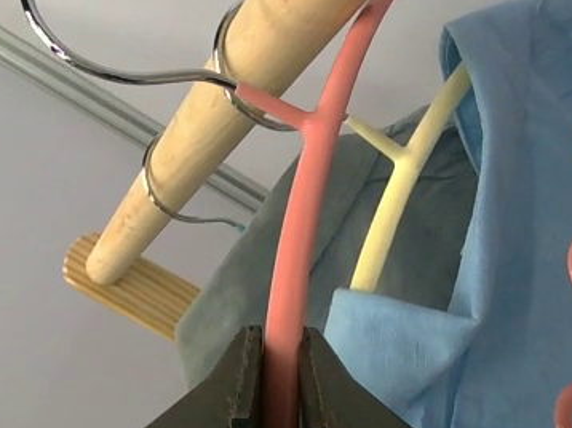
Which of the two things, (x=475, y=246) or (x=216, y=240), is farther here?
(x=216, y=240)

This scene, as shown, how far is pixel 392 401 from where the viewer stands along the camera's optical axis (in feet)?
0.685

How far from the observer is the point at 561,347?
21.6 cm

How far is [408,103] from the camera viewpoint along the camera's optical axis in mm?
584

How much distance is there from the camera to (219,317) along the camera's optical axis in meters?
0.294

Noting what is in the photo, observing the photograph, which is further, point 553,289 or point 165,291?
point 165,291

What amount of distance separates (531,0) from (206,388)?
22.2 cm

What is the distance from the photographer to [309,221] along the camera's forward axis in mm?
141

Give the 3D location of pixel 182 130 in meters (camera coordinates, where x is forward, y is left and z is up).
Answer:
(0.251, 0.041, 0.033)

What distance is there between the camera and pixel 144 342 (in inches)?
30.31

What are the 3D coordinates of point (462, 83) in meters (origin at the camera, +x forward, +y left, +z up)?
(0.228, -0.063, 0.046)

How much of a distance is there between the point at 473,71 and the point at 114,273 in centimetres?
30.9

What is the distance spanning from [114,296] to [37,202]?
0.344 meters

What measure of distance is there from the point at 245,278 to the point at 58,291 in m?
0.521

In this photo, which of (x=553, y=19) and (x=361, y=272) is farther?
(x=553, y=19)

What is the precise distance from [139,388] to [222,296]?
20.20 inches

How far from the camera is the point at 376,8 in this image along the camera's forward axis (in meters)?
0.176

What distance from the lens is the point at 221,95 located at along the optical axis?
21.9 centimetres

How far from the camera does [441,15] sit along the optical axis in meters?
0.488

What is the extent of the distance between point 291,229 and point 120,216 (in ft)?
0.786

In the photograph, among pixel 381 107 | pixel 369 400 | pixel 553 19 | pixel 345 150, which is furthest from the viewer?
pixel 381 107

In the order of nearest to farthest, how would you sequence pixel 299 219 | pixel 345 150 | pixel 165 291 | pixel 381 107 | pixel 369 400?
pixel 369 400 < pixel 299 219 < pixel 345 150 < pixel 165 291 < pixel 381 107

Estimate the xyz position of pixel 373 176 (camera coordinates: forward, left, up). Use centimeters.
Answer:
(31.1, -4.3, 1.8)
